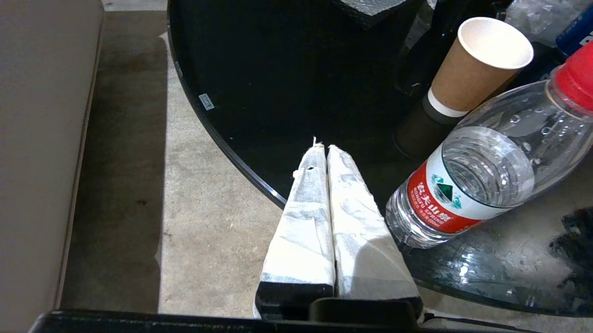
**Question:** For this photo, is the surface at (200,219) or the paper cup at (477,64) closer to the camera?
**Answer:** paper cup at (477,64)

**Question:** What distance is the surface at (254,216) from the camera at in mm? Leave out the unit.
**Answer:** 743

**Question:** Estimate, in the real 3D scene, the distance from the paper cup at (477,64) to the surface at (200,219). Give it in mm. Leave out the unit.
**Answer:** 634

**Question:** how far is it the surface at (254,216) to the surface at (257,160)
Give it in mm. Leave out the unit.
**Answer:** 441

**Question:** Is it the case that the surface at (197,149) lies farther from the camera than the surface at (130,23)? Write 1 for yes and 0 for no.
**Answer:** 0

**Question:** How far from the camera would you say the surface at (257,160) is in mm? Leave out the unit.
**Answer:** 323

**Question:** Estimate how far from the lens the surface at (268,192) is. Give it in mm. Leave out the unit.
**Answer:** 308

